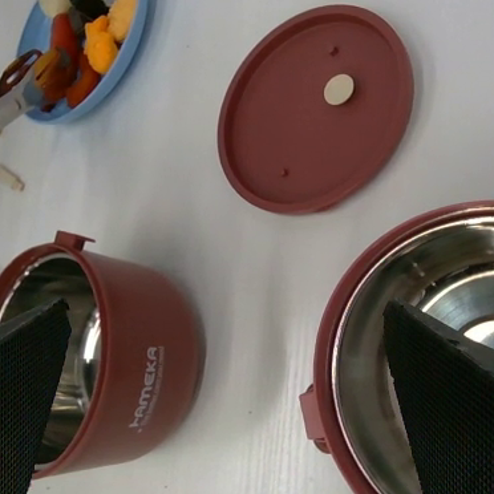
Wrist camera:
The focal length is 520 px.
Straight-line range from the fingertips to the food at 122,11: 42 centimeters.
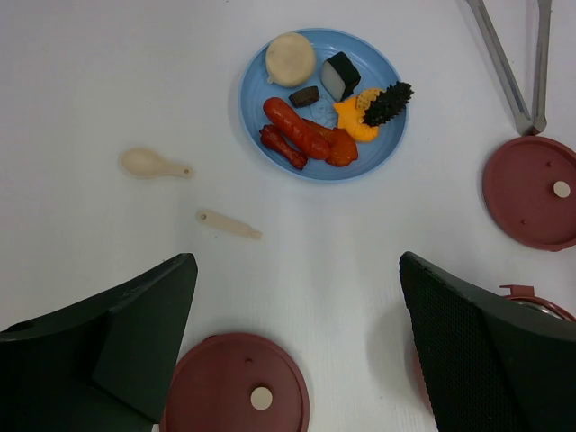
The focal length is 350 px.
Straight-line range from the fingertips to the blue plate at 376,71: 37 centimeters.
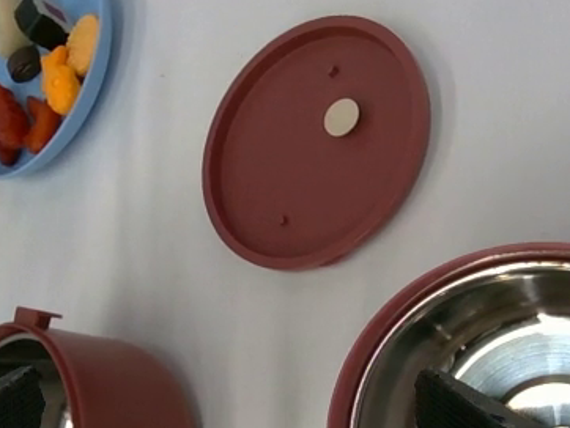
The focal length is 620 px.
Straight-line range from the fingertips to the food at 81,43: 42 centimeters.
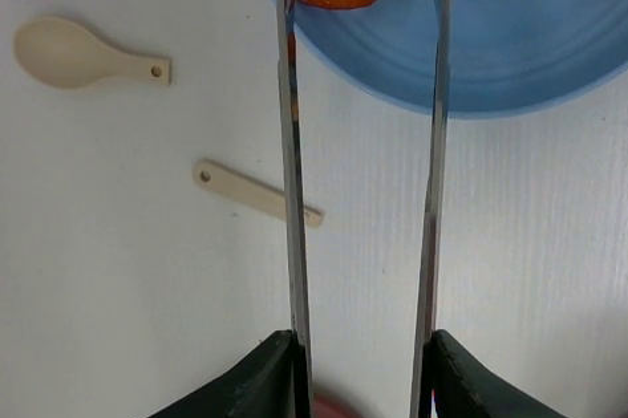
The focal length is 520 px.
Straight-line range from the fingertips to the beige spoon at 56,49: 23 centimeters.
